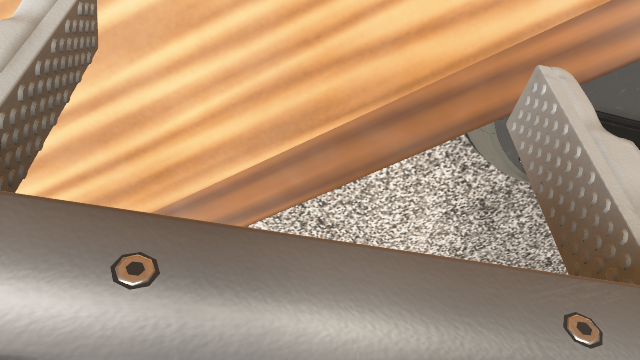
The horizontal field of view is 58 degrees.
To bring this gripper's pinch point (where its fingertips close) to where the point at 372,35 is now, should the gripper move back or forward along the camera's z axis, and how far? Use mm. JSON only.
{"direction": "forward", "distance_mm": 85}

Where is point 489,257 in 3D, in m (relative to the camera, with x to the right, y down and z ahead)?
(0.473, 0.216, 1.623)

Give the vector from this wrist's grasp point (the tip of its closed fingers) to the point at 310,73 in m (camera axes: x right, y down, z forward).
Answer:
(-0.004, -0.013, 0.096)

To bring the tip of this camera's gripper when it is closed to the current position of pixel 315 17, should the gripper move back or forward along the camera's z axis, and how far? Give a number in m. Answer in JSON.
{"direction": "forward", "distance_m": 0.080}

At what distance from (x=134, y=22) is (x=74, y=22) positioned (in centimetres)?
11.3

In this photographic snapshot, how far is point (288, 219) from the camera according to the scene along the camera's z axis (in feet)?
5.009

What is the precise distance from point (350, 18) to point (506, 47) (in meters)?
0.065

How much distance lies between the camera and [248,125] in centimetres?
26.3

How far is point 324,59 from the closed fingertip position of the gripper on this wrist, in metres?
0.094

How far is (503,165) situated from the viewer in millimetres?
1105

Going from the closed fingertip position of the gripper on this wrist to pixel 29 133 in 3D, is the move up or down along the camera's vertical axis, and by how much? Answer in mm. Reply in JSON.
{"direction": "down", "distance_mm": 23}

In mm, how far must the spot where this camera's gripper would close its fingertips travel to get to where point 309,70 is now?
96

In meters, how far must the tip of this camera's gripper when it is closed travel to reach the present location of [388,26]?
0.091

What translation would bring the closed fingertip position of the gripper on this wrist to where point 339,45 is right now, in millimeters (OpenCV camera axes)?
(8, -23, 88)

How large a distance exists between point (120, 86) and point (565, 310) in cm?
22.1

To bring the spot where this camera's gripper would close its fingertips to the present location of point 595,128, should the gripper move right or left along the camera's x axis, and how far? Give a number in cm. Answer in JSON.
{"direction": "right", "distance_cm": 6.1}

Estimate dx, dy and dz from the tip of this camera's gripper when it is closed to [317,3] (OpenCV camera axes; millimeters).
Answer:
(-1, -37, 76)

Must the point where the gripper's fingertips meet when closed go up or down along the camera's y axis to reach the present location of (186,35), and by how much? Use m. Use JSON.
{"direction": "up", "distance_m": 0.026}

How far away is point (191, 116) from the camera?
26.0cm

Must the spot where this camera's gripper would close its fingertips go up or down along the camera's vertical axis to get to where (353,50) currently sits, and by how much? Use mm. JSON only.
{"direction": "up", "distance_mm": 21}
